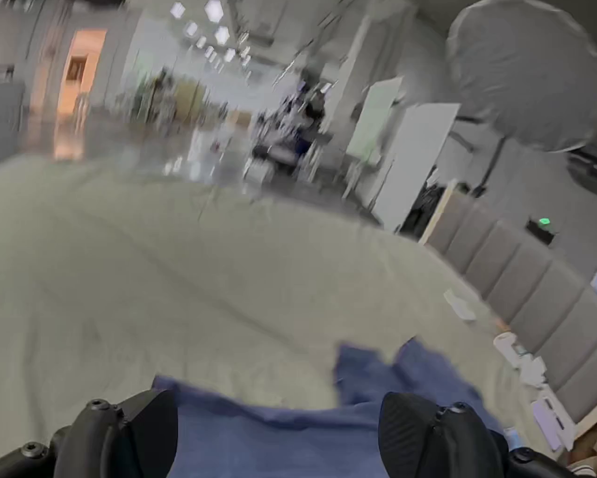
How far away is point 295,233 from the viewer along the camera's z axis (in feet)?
2.477

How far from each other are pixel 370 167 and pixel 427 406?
14.671ft

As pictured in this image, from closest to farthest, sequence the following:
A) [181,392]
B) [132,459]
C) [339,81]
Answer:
[132,459]
[181,392]
[339,81]

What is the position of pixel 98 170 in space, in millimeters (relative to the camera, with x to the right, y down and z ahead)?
(-617, -239, 667)

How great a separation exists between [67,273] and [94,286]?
5.7 centimetres

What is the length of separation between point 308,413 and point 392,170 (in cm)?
361.0

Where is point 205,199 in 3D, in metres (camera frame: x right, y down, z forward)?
(-0.267, -0.120, 0.743)

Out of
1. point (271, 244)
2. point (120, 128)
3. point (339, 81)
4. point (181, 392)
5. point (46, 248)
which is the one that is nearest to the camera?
point (181, 392)

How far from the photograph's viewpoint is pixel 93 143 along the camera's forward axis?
262.1 centimetres

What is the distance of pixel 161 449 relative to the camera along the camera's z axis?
6.8 centimetres

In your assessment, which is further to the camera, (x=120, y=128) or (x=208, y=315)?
(x=120, y=128)

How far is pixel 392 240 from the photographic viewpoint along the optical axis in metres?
1.133

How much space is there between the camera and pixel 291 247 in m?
0.666

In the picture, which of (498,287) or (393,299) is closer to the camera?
(393,299)

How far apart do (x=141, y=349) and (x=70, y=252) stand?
0.774 feet

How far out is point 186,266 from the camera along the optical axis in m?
0.430

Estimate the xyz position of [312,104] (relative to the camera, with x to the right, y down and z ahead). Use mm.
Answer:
(248, -2236, 4085)

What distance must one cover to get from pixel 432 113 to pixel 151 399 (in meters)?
3.607

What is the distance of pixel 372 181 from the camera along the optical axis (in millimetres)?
3979

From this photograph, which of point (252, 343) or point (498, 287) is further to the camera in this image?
point (498, 287)

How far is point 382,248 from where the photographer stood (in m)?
0.969

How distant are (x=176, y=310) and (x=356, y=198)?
14.086ft

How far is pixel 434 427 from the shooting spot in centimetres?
6.0
